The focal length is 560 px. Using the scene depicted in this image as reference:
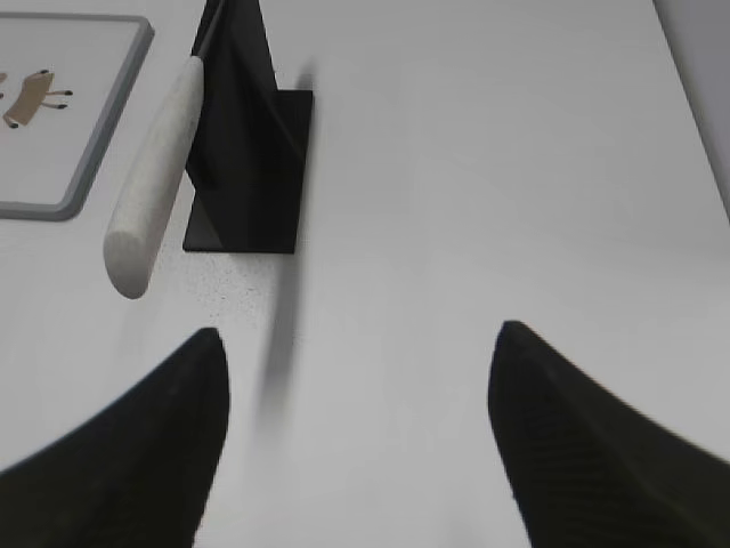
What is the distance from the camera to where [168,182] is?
0.797 feet

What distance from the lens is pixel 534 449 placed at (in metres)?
0.097

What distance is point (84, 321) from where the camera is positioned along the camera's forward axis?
0.365 meters

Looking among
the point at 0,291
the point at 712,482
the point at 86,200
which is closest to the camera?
the point at 712,482

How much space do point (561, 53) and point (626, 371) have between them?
0.281 meters

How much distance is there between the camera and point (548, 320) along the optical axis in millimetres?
356

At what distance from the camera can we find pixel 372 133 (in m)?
0.441

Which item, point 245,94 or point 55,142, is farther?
point 55,142

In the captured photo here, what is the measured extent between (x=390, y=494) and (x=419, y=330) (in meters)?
0.098

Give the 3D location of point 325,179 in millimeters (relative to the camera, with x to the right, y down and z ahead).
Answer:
(-31, -55, 419)

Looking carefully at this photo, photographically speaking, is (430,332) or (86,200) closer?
(430,332)

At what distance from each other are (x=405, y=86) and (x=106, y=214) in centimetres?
25.4

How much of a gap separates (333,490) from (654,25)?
465 mm

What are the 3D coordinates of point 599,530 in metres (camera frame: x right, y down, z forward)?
(0.031, 0.037, 0.076)

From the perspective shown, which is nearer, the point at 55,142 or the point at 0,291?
the point at 0,291

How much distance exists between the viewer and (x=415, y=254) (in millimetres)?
384

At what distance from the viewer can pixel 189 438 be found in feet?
0.308

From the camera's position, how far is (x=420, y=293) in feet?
1.208

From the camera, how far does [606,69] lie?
1.540 ft

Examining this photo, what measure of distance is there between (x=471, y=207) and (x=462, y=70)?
14.2 cm

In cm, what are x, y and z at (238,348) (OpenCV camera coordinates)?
(-8.1, 6.0, 35.2)

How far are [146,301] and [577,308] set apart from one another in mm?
280

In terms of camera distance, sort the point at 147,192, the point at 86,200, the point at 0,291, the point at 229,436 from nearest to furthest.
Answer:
the point at 147,192, the point at 229,436, the point at 0,291, the point at 86,200
